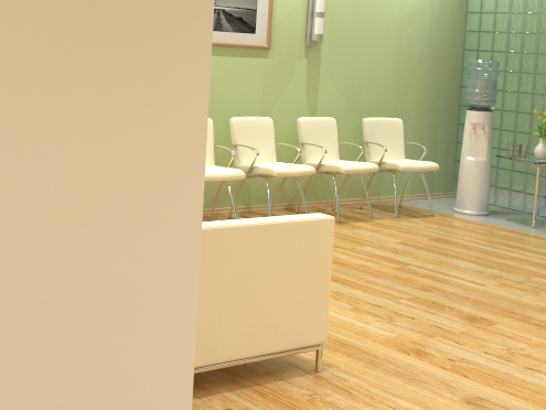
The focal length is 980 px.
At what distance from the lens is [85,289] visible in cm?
330

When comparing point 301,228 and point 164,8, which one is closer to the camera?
point 164,8

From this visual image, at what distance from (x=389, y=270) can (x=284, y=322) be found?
2.56 m

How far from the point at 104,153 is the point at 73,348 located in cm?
66

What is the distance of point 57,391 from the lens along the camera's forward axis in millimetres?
3302

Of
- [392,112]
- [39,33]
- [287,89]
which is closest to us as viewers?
[39,33]

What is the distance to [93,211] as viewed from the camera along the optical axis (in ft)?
10.7

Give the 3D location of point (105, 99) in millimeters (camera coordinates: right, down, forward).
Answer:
(-555, -349, 3223)

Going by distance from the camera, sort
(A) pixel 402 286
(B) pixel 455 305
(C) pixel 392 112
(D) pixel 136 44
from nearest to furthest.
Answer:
1. (D) pixel 136 44
2. (B) pixel 455 305
3. (A) pixel 402 286
4. (C) pixel 392 112

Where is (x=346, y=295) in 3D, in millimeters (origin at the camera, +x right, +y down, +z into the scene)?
(458, 560, 6117)

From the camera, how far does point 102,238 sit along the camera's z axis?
331 centimetres

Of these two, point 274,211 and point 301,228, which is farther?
point 274,211

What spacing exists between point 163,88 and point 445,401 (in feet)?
6.50

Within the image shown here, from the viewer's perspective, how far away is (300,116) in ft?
30.0

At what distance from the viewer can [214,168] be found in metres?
8.00

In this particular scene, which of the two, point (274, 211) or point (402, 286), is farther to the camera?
point (274, 211)

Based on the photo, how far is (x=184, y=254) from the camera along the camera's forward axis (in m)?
3.53

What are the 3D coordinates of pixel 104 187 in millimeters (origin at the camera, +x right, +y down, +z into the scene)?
(-565, -58, 3279)

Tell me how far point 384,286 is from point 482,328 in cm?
99

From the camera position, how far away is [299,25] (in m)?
8.95

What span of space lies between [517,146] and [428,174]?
54.7 inches

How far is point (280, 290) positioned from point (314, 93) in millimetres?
5015

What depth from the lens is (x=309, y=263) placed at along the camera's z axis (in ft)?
14.8
